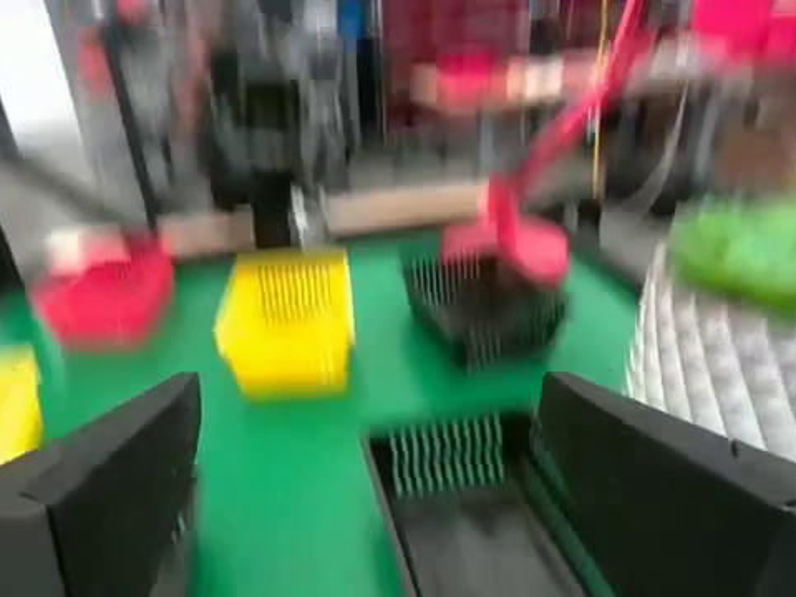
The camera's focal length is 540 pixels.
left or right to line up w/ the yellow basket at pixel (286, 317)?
left

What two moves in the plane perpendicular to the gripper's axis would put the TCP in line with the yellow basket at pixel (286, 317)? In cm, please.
4.7 left / 15.6 down

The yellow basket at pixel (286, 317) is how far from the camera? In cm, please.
55.5

